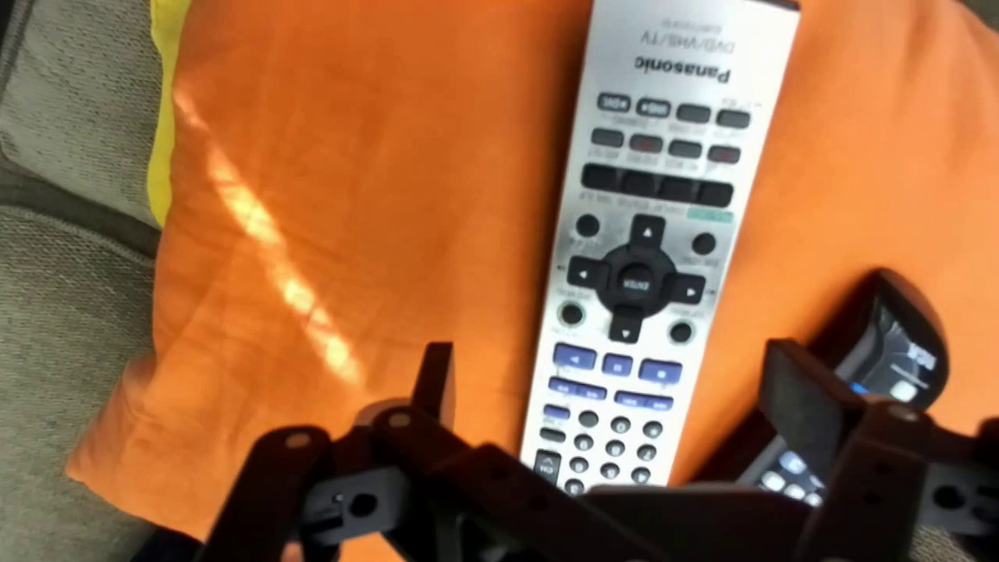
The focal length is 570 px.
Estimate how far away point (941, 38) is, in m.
0.196
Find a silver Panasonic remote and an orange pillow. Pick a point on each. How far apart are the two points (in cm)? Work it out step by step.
Silver Panasonic remote: pixel (684, 63), depth ≈ 14.7 cm
Orange pillow: pixel (376, 114), depth ≈ 16.4 cm
Difference in the image plane ≈ 8.3 cm
Depth difference = 16.4 - 14.7 = 1.7 cm
Straight-line distance = √(difference in the image plane² + depth difference²) = √(8.3² + 1.7²) = 8.5 cm
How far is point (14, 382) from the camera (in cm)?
39.4
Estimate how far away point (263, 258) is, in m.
0.180
